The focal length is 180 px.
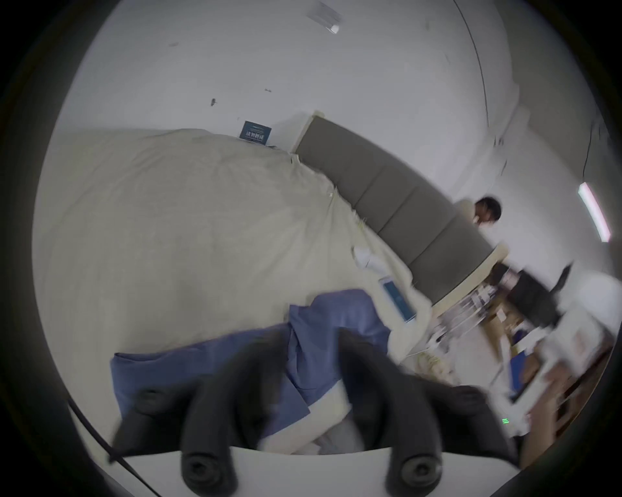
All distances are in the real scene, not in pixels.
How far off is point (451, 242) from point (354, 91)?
121.0 cm

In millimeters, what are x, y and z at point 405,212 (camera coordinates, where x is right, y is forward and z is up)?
(324, 572, 127)

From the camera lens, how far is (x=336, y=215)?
62.3 cm

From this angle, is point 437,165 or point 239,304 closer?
point 239,304

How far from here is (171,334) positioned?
18.0 centimetres

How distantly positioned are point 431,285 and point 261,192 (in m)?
0.61

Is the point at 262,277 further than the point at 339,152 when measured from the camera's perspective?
No

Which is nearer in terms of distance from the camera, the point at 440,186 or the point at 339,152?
the point at 339,152

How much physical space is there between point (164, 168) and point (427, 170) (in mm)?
2980

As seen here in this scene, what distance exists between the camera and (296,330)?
23.8 cm

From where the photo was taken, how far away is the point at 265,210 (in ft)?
1.53

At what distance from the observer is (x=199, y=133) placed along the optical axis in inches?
26.45

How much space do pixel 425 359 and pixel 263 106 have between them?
2055mm

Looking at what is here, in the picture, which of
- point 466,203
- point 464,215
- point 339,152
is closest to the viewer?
point 464,215

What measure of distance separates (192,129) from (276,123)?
497 mm

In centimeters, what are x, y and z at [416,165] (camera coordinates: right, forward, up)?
(137.0, 198.1, 109.8)

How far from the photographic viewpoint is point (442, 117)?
1.47 m

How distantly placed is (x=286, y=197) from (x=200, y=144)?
1.516 ft

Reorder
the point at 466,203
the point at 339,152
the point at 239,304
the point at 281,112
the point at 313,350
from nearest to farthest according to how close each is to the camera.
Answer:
the point at 313,350 → the point at 239,304 → the point at 339,152 → the point at 281,112 → the point at 466,203

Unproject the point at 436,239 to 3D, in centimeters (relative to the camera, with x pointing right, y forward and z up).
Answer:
(39.5, 49.7, 3.0)

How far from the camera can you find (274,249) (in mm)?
388

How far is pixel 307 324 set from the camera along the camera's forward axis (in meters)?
0.26

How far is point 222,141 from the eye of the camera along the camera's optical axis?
70.2 cm
